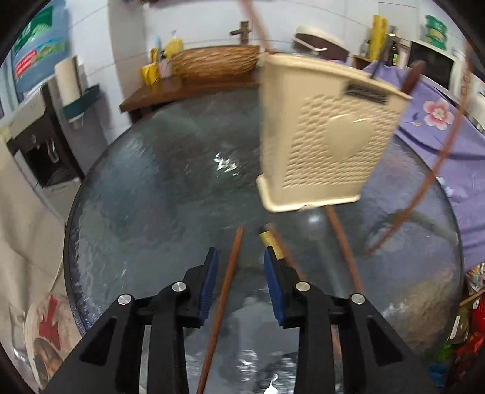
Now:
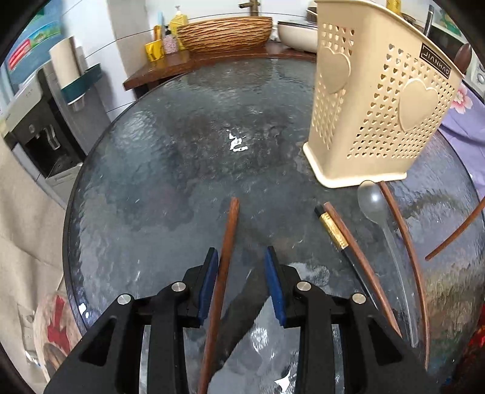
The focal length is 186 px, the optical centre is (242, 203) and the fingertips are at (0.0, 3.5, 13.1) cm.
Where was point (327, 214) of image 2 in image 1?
[269, 232]
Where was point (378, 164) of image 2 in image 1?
[320, 190]
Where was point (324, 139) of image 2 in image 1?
[268, 172]
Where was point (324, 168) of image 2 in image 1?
[271, 196]
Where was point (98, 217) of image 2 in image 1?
[95, 228]
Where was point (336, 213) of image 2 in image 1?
[277, 231]
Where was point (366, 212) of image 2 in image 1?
[304, 231]
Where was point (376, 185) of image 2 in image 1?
[318, 209]
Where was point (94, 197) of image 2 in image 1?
[91, 211]
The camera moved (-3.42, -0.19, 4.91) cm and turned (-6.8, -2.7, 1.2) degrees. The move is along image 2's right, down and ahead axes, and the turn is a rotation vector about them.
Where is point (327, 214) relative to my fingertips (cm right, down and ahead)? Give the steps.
Same point in image 1: (269, 232)
Lens distortion: too large to triangulate
Estimated depth ≈ 14.0 cm
Right of the camera ≈ 7.0 cm
Down from the camera ≈ 0.9 cm
Offset = (right, down, depth) - fingertips = (7.0, 0.9, 14.0) - (0.0, 3.5, 13.1) = (7.0, -2.6, 0.9) cm
Would closing now pinch that exact spot? no
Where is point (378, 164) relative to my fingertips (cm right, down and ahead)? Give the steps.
Same point in image 1: (320, 190)
Lens distortion: too large to triangulate
Estimated depth ≈ 14.0 cm
Right of the camera ≈ 13.1 cm
Down from the camera ≈ -3.8 cm
Offset = (right, down, depth) - fingertips = (13.1, -3.8, 14.0) - (0.0, 3.5, 13.1) = (13.1, -7.3, 0.9) cm
Would closing now pinch that exact spot? no
